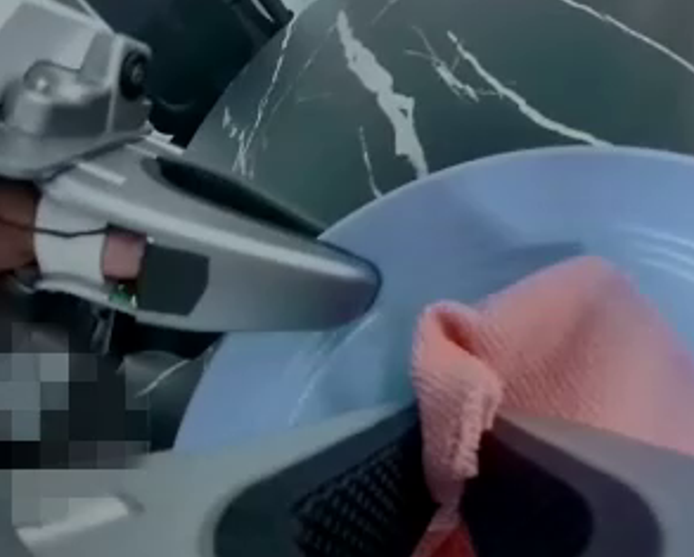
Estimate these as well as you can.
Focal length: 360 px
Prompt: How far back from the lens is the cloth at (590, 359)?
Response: 0.095 metres.

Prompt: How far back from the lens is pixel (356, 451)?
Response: 0.081 metres.

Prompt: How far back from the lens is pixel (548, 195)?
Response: 0.099 metres.

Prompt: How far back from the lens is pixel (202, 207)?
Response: 0.106 metres.

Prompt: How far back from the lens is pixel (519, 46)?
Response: 0.166 metres.

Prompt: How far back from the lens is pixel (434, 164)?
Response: 0.164 metres.

